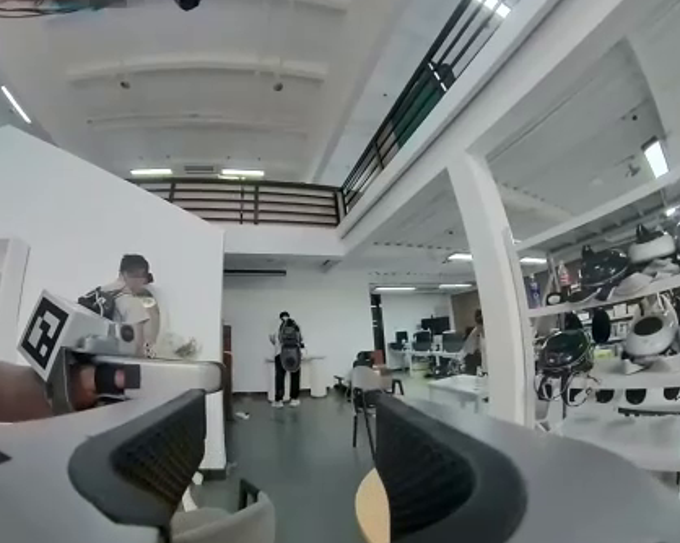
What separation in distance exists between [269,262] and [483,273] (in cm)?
372.0

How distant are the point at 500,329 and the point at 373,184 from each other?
204.5cm

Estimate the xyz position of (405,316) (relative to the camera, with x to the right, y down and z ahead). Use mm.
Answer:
(1526, 1012, 5689)

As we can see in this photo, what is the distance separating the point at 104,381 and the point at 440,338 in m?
5.90

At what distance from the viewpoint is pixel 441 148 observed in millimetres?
1946

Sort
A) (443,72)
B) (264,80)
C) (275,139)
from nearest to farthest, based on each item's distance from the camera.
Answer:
(443,72) → (264,80) → (275,139)

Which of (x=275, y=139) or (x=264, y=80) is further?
(x=275, y=139)

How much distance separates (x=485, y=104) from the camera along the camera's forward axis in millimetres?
1487

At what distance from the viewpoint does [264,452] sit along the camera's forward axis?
2.00m

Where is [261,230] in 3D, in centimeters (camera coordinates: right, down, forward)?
(-119.0, -64.7, 362.5)

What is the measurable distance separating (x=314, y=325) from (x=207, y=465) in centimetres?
331.6

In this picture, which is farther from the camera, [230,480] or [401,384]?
[401,384]

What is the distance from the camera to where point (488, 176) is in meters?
1.77

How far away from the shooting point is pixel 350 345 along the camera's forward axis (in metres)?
4.80

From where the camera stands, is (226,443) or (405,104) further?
(405,104)

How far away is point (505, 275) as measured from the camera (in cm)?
153.4

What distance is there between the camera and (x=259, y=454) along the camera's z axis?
196.0cm

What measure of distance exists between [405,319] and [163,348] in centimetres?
507.0

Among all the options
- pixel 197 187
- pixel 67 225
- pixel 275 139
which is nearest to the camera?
pixel 67 225

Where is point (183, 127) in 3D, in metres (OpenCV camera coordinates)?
(-3.587, -3.541, 4.691)

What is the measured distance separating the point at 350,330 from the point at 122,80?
6931mm

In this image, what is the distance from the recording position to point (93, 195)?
55.47 inches

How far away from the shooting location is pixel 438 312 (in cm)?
602.2
